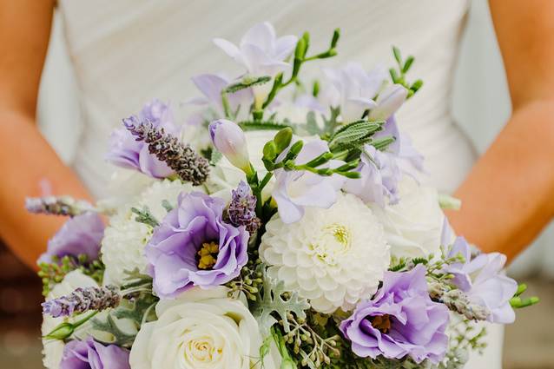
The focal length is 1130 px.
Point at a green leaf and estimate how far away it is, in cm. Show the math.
Pixel: (276, 303)
Edges: (258, 267), (289, 331)
Apparent span = √((289 − 258)² + (331 − 267)²) = 71 px
Actual span ≈ 4.4 cm
Depth = focal length × actual span / apparent span = 1130 × 4.4 / 71 = 70.0 cm
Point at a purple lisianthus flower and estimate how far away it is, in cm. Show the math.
Pixel: (399, 320)
Edges: (342, 332), (447, 311)
Apparent span = √((447 − 342)² + (332 − 311)²) = 107 px
Actual span ≈ 6.8 cm
Depth = focal length × actual span / apparent span = 1130 × 6.8 / 107 = 71.8 cm
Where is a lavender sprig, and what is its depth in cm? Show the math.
Pixel: (170, 150)
Edges: (124, 119), (207, 177)
Apparent span = √((207 − 124)² + (177 − 119)²) = 101 px
Actual span ≈ 6.2 cm
Depth = focal length × actual span / apparent span = 1130 × 6.2 / 101 = 69.4 cm
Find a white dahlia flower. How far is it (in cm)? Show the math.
Pixel: (329, 254)
Edges: (260, 254), (388, 253)
Apparent span = √((388 − 260)² + (254 − 253)²) = 128 px
Actual span ≈ 8.1 cm
Depth = focal length × actual span / apparent span = 1130 × 8.1 / 128 = 71.5 cm
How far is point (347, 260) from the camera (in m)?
0.715
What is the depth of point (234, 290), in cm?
69.8
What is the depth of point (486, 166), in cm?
102.2
